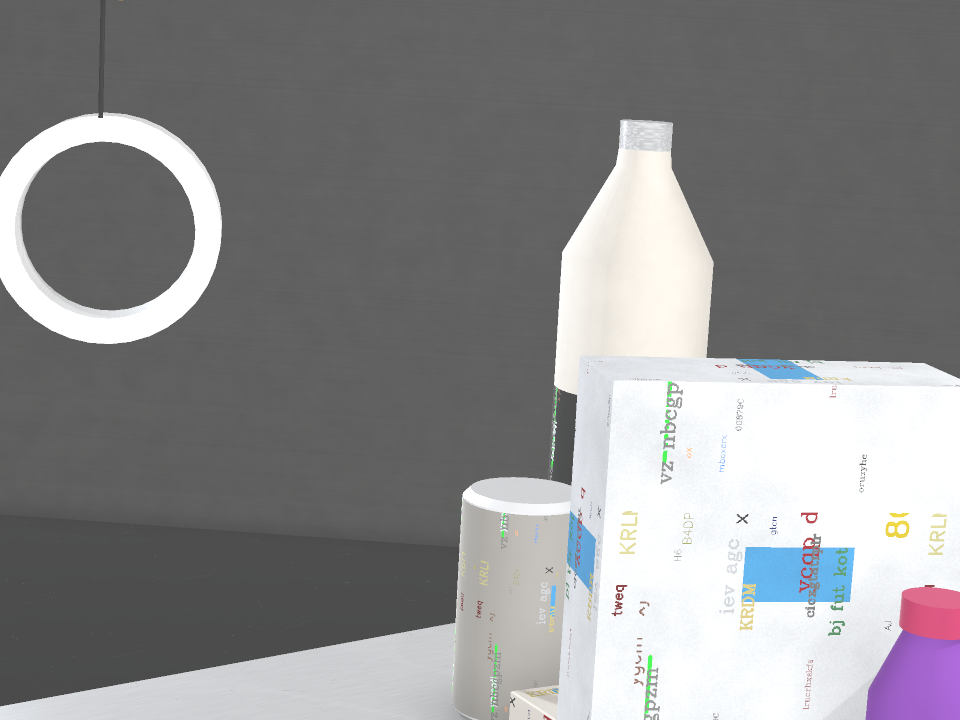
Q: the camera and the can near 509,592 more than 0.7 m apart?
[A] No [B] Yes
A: [B] Yes
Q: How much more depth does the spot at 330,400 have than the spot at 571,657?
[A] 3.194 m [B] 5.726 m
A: [A] 3.194 m
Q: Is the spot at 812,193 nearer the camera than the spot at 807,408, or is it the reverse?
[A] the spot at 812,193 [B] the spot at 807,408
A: [B] the spot at 807,408
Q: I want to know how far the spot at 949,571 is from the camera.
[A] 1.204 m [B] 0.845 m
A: [B] 0.845 m
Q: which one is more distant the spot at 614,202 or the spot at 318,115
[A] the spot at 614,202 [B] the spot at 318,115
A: [B] the spot at 318,115
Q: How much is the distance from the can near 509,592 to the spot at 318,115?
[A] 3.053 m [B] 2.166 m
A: [A] 3.053 m
